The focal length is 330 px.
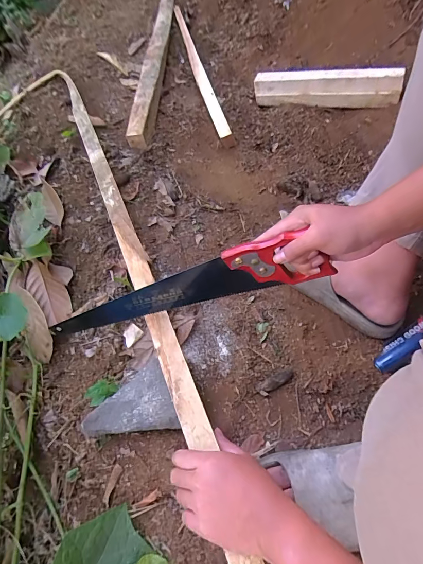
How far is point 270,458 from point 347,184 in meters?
0.610

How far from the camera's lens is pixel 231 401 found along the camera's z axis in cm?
53.1

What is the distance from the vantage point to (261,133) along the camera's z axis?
914mm

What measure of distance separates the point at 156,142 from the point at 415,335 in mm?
752

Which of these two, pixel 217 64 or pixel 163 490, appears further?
pixel 217 64

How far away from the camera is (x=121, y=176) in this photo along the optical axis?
2.789 ft

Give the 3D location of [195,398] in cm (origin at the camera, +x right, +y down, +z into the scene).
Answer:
(-2.3, 16.4, 46.9)

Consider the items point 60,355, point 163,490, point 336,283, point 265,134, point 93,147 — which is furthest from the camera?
point 265,134

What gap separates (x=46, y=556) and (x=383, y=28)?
4.658 feet

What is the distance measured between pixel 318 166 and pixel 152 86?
0.579 metres

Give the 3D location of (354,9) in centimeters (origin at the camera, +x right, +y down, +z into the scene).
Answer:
(43.6, -83.1, 101.5)

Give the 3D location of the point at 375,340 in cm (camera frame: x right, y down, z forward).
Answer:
(29.4, 10.5, 59.7)

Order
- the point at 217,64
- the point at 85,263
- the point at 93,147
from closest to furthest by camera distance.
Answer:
the point at 85,263 < the point at 93,147 < the point at 217,64

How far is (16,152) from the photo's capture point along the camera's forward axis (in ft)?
3.529

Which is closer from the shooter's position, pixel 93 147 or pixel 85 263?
pixel 85 263

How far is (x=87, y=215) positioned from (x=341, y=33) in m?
0.927

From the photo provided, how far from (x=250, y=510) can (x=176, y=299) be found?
29.2 centimetres

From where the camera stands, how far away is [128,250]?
0.636 meters

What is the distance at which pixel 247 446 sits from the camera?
0.504 metres

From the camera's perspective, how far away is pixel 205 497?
38.5 centimetres

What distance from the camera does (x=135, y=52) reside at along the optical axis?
50.78 inches

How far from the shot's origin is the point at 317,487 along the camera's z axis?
0.430 m

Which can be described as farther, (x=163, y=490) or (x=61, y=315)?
(x=61, y=315)
